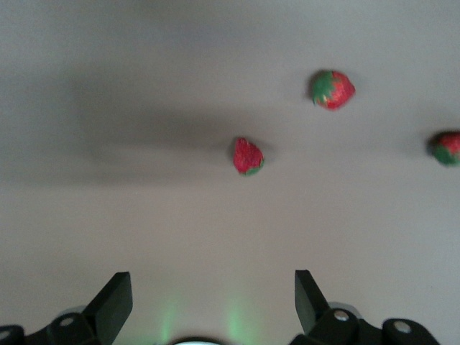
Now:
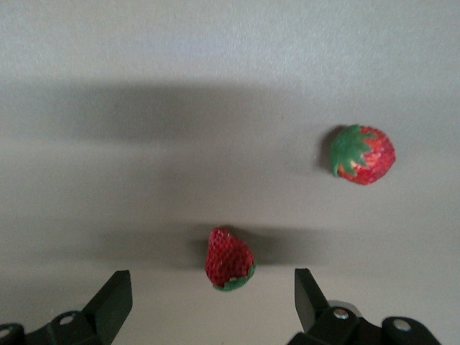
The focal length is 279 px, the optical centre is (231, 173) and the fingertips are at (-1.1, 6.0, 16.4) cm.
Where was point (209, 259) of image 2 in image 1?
[236, 156]
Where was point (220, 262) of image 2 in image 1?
[243, 159]
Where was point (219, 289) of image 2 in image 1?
[243, 175]
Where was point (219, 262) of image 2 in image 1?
[242, 160]
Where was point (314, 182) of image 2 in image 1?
[302, 108]
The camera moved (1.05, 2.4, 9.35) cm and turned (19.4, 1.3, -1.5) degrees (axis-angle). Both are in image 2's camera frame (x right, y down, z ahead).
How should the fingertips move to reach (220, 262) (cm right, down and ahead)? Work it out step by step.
Match in image 1: (243, 159)
Lens distortion: small
Without the rotation = (243, 159) rotated by (-19.4, -1.3, 1.5) degrees = (236, 256)
Parallax in x = 236 − 220 = 16 px
Pixels from centre = 236 − 231 = 5 px
Depth = (focal length × move right − pixels from centre × move ahead) ÷ parallax = (279 × 1.05 − 5 × 9.35) ÷ 16 = (292.95 − 46.75) ÷ 16 = 246.2 ÷ 16 = 15.4 cm
Right of the camera = (x − centre x) × depth ÷ focal length = (220 − 231) × 15.4 ÷ 279 = -0.6 cm
Down from the camera = (y − centre y) × depth ÷ focal length = (262 − 173) × 15.4 ÷ 279 = 4.9 cm
Offset = (right, down, depth) − fingertips = (-0.6, 4.9, 15.4) − (-1.1, 6.0, 16.4) = (0.5, -1.1, -1.0) cm
If I closed now, would that point be between the fingertips? maybe
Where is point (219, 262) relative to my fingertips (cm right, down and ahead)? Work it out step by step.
Match in image 1: (242, 160)
Lens distortion: small, but the parallax is too slight for a reliable depth
Depth by eye ≈ 16.3 cm
Right of the camera = (x − centre x) × depth ÷ focal length = (219 − 231) × 16.3 ÷ 279 = -0.7 cm
Down from the camera = (y − centre y) × depth ÷ focal length = (262 − 173) × 16.3 ÷ 279 = 5.2 cm
Offset = (right, down, depth) − fingertips = (-0.7, 5.2, 16.3) − (-1.1, 6.0, 16.4) = (0.4, -0.8, -0.1) cm
If I closed now, would that point be between the fingertips? yes
